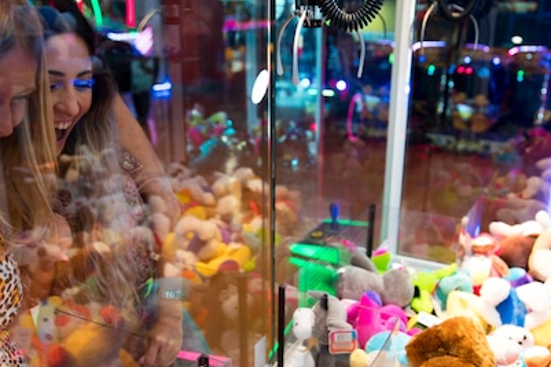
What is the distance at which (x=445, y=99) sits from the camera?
119 inches

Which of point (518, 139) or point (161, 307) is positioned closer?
point (161, 307)

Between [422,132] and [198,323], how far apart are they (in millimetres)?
1870

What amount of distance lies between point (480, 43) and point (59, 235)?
7.43ft

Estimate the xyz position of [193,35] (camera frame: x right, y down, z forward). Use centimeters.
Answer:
(-25, -45, 175)

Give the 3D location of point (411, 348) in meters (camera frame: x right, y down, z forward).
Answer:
(0.34, 0.41, 1.45)

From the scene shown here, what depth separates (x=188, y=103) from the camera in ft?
6.25

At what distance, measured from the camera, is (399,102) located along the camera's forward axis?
7.80ft

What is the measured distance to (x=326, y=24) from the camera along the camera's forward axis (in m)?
1.63

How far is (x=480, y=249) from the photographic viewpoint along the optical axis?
2.15 meters

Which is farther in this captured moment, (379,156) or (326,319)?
(379,156)

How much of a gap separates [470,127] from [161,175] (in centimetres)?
216

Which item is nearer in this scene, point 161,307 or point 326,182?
point 161,307

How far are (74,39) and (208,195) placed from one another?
995mm

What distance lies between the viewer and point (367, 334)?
5.43 feet

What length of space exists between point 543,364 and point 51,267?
1219mm

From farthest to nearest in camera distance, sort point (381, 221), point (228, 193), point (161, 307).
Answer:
point (381, 221), point (228, 193), point (161, 307)

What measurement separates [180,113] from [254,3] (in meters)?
0.77

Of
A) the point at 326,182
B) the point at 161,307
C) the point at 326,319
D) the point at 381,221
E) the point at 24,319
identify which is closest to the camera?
the point at 24,319

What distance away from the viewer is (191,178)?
1857 mm

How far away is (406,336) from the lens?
1589 millimetres

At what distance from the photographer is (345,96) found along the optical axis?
150 inches

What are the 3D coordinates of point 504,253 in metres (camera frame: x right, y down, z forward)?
(0.83, 0.25, 2.11)
